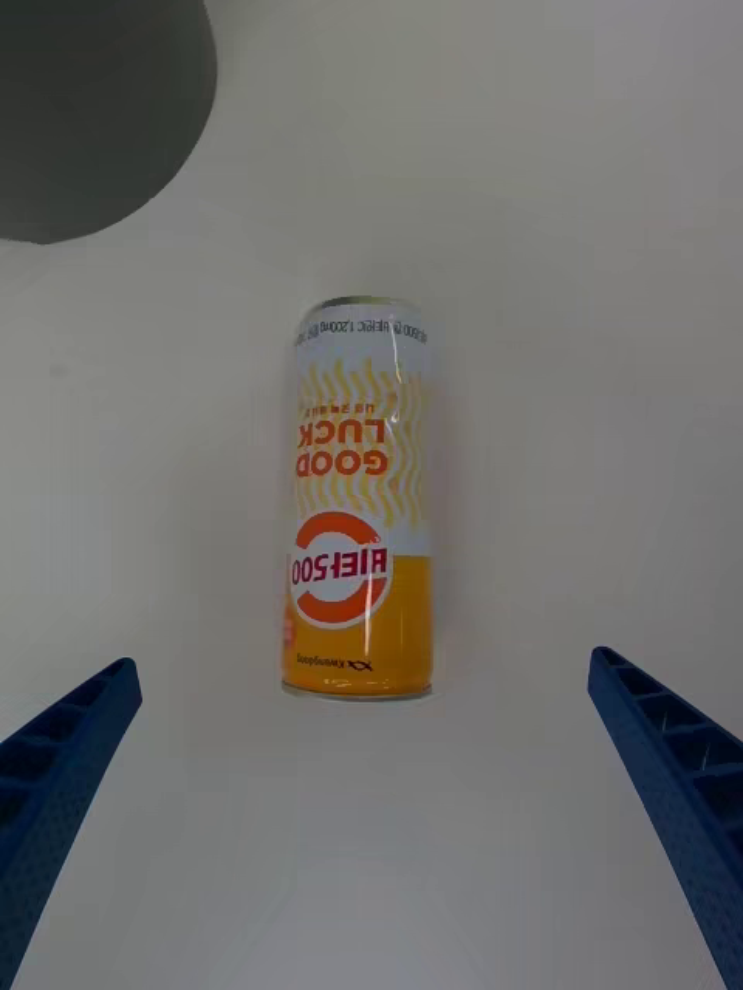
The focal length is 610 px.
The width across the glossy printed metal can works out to 2 inches.
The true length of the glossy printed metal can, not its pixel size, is 5 inches.
